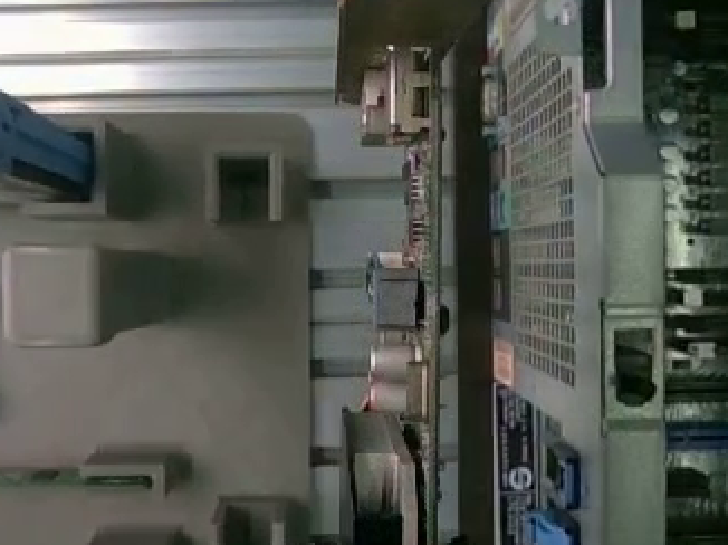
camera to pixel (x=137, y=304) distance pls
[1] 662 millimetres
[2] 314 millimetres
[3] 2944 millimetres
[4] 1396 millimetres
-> [2]
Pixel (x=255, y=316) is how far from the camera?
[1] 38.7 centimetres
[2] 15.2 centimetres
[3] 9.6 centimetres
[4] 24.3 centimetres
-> [1]
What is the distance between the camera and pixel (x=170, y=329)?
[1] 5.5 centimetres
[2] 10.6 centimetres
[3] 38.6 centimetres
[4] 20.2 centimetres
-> [3]
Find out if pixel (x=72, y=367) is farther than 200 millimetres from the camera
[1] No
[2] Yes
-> [2]
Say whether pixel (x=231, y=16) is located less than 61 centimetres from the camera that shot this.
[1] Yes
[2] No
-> [1]
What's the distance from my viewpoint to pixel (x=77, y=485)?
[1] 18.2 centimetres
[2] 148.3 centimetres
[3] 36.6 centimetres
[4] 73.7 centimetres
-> [3]
